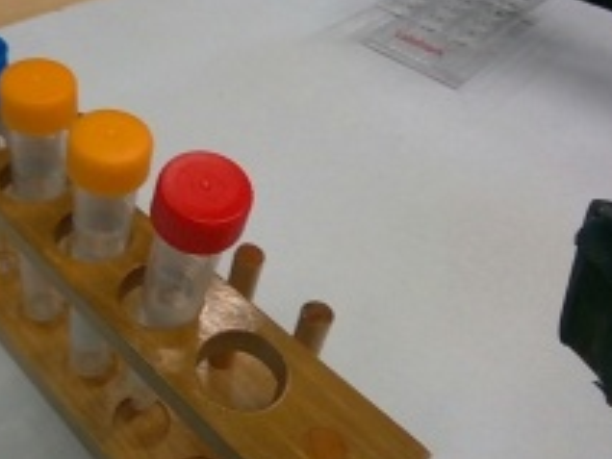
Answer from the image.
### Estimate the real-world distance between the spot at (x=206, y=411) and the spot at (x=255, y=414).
0.5 in

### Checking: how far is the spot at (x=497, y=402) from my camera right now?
10.8 in

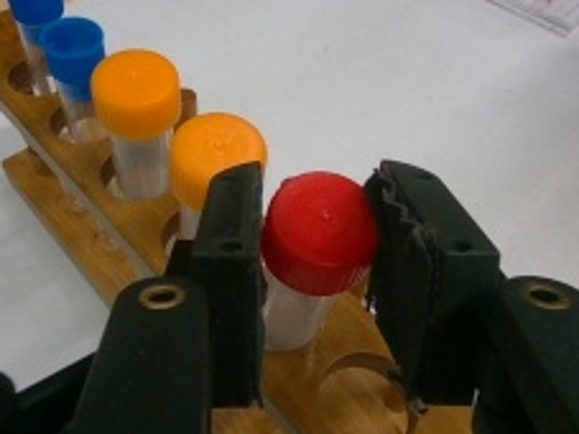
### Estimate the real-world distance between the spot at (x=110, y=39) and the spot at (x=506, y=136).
9.6 in

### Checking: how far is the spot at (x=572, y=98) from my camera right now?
13.3 in

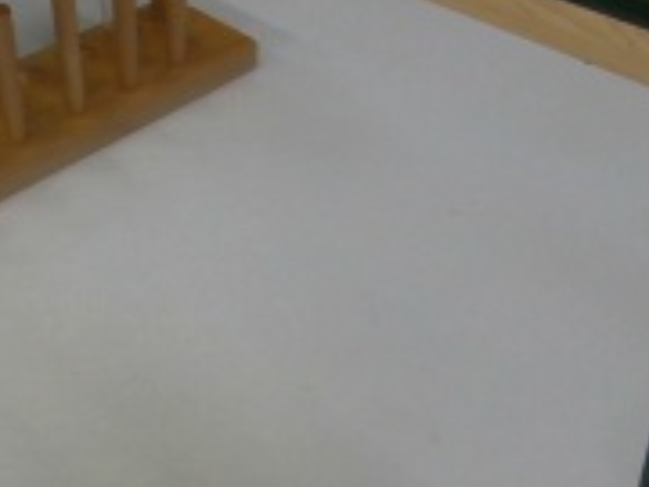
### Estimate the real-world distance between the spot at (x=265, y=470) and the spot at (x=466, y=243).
5.2 in

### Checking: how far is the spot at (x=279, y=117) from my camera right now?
14.8 in

